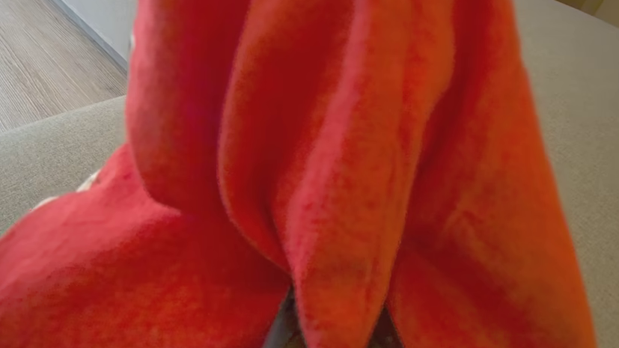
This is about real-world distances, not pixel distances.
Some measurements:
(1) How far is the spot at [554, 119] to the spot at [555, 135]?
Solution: 3.0 cm
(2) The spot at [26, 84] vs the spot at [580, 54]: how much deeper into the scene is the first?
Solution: 41.1 cm
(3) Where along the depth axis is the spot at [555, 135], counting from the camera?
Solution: 34.7 cm
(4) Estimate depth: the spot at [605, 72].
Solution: 46.1 cm
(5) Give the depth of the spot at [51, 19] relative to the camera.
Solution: 111.7 cm
